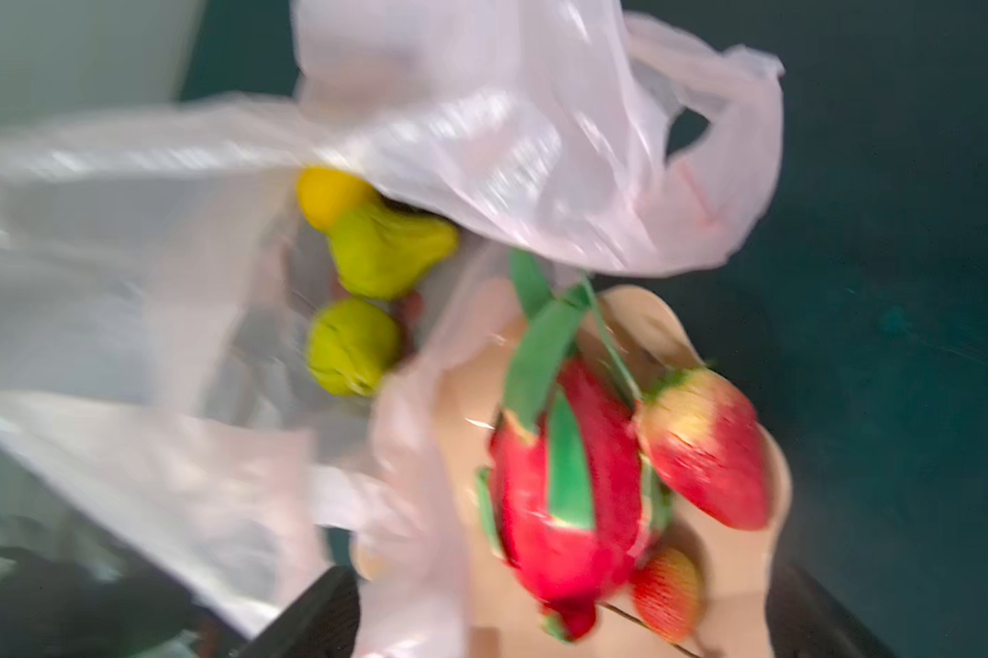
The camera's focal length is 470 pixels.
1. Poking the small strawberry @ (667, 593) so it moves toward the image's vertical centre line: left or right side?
Right
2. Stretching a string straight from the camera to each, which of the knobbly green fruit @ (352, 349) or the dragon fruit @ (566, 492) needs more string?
The knobbly green fruit
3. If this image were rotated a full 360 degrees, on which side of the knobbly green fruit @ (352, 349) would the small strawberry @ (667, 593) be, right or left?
Right
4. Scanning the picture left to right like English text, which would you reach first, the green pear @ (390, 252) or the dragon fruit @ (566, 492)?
The green pear
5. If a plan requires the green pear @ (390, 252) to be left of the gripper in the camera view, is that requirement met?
Yes
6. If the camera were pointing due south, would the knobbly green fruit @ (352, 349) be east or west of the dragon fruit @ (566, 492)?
East
